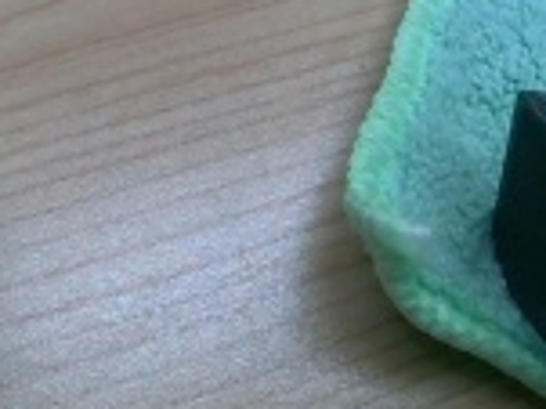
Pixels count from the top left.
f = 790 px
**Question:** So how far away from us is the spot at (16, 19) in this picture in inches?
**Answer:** About 4.5 inches

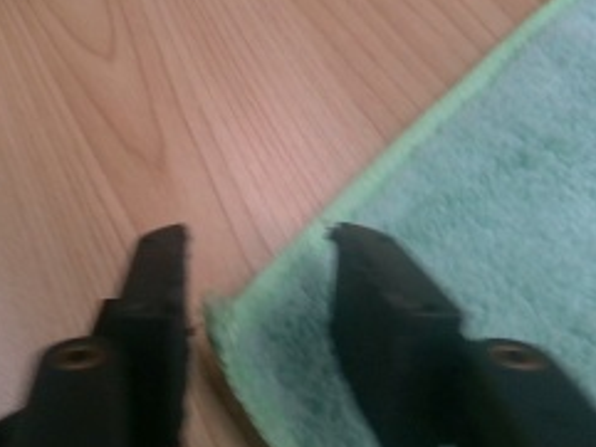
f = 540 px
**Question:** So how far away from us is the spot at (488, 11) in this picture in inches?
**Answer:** About 6.4 inches

